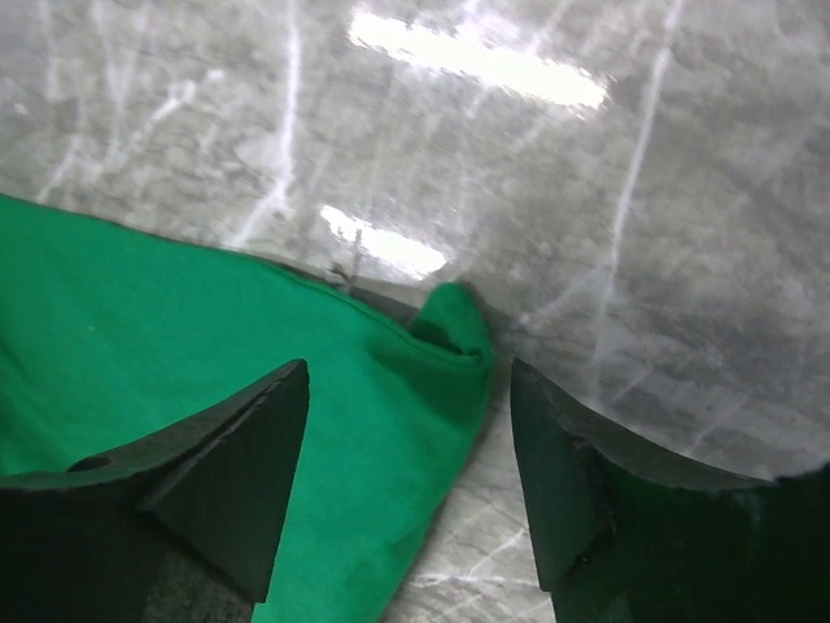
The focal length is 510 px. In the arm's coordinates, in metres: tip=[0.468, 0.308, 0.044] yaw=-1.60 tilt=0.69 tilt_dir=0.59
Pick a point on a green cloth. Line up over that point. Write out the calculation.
Green cloth: pixel (131, 330)
Spot straight below the gripper: (427, 355)
Error right in the picture ≈ -0.159 m
Error up in the picture ≈ -0.022 m (measured in the arm's xy plane; from this camera angle, the point appears above the landing spot)
Picture right, in the arm's axes = (cos(yaw), sin(yaw)) = (cos(-1.60), sin(-1.60)) = (-0.029, -1.000)
Picture up, in the arm's axes = (-sin(yaw), cos(yaw)) = (1.000, -0.029)
Move = error right · picture right + error up · picture up = -0.159 · (-0.029, -1.000) + (-0.022) · (1.000, -0.029) = (-0.017, 0.160) m
New position = tip + move = (0.468, 0.308) + (-0.017, 0.160) = (0.451, 0.468) m
Length of the move = √((-0.017)² + 0.160²) = 0.161 m
Lined up already (within 0.02 m)? 0.161 ≥ 0.02, so no
